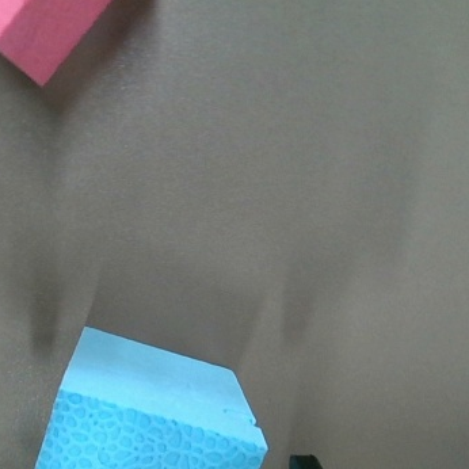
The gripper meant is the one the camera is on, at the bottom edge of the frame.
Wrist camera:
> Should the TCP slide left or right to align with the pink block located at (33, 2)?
left
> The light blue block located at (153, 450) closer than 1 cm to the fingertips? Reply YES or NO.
NO
